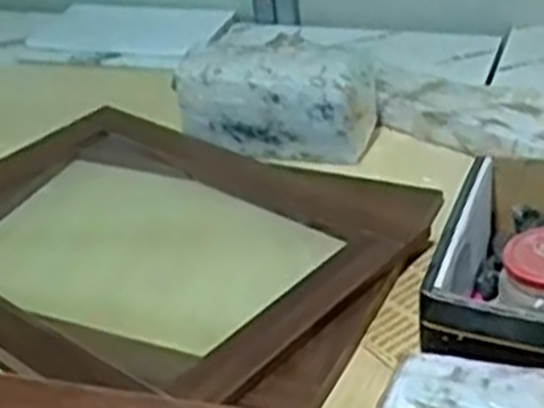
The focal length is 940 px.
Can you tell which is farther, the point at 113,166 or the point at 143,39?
the point at 143,39

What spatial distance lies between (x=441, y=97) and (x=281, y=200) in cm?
21.9

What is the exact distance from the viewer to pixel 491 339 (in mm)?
684

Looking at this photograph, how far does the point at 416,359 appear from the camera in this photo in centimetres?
68.5

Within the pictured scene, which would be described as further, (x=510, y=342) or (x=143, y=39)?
(x=143, y=39)

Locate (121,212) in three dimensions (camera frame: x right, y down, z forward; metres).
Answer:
(-0.165, 0.010, 1.039)

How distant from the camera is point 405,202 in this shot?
3.187 feet

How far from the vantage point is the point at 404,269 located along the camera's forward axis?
85.3 centimetres

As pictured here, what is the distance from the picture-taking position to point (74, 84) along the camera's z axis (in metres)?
1.207

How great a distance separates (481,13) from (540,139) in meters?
0.471

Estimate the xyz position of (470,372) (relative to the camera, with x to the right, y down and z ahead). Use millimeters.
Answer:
(140, 119, 658)

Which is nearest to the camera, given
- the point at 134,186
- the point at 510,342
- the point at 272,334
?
the point at 510,342

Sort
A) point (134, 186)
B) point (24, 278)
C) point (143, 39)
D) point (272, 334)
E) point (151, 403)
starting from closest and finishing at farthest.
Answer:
point (151, 403), point (272, 334), point (24, 278), point (134, 186), point (143, 39)

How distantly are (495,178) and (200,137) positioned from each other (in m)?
0.373

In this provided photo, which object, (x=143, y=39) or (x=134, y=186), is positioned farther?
(x=143, y=39)

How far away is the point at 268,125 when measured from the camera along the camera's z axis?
1036 mm

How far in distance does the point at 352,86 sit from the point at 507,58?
1.166 feet

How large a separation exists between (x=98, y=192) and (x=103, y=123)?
0.092 meters

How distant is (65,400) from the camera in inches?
17.46

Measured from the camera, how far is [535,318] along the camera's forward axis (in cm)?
64.8

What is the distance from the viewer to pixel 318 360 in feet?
2.485

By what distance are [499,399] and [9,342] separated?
1.376ft

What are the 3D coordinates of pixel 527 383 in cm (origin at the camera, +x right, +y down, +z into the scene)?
(17.6, 12.4, 64.2)
